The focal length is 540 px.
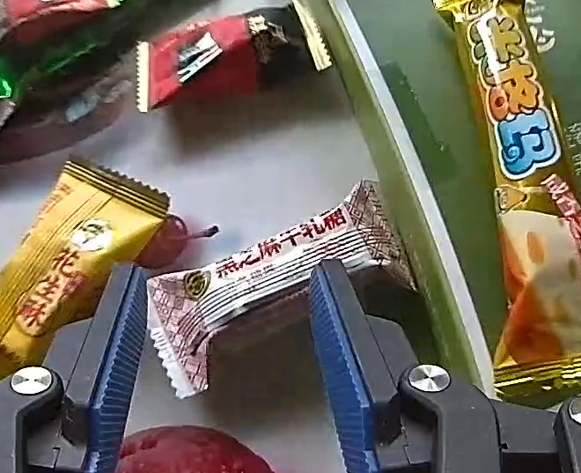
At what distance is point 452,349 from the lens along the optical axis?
119 millimetres

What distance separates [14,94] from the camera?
0.605ft

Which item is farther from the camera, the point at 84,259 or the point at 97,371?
the point at 84,259

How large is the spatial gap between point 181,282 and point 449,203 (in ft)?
0.258

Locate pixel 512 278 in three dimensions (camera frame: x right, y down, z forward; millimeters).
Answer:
(56, 12, 128)

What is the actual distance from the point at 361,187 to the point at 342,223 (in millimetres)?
15

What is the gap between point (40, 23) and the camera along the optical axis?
182 millimetres

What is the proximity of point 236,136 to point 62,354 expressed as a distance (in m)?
0.106

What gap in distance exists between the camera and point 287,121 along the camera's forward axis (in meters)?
0.174

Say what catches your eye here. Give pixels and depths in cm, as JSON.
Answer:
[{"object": "white-and-red sesame candy", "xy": [278, 269], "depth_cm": 13.6}, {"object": "yellow peanut candy", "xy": [67, 269], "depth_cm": 14.2}, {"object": "green box", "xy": [410, 101], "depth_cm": 16.9}]

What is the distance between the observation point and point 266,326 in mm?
141

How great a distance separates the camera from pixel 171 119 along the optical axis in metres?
0.180

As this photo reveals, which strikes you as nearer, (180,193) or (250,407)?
(250,407)

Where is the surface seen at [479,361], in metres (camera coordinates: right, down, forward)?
(0.039, 0.027, 0.106)

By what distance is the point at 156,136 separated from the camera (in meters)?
0.178

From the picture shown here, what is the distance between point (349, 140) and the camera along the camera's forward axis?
0.553 feet

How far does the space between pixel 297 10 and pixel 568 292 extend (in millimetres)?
132

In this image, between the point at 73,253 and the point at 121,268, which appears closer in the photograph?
the point at 121,268
